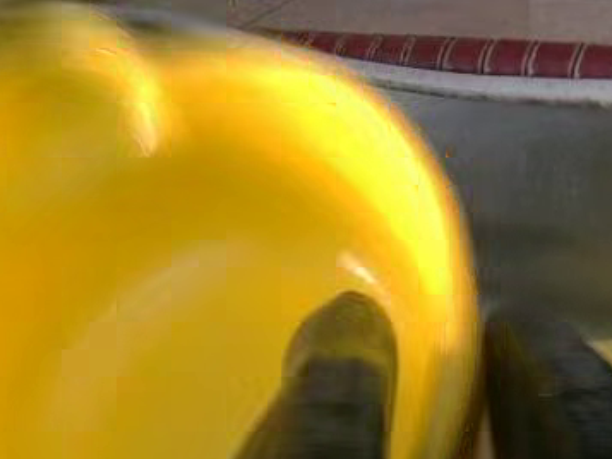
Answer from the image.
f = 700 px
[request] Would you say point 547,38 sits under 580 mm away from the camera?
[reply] Yes.
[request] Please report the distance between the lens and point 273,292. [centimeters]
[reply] 14.4 cm.
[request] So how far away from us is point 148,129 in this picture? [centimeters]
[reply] 14.4 cm.
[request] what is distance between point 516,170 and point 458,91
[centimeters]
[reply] 4.1 cm.
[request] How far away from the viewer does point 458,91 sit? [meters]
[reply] 0.277 m.
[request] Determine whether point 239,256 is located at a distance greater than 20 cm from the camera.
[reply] No.
